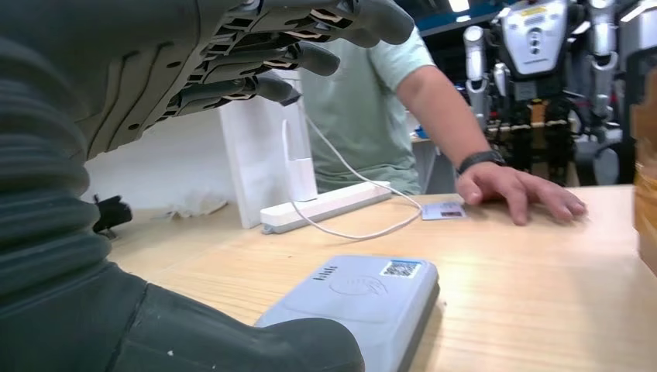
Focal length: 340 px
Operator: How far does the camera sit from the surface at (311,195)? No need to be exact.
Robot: 53 centimetres
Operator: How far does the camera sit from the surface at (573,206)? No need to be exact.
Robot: 38 centimetres
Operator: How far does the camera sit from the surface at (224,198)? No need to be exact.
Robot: 73 centimetres
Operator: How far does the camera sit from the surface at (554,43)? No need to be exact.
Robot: 178 centimetres
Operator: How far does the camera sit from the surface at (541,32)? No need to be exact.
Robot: 179 centimetres
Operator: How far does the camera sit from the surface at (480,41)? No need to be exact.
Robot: 206 centimetres
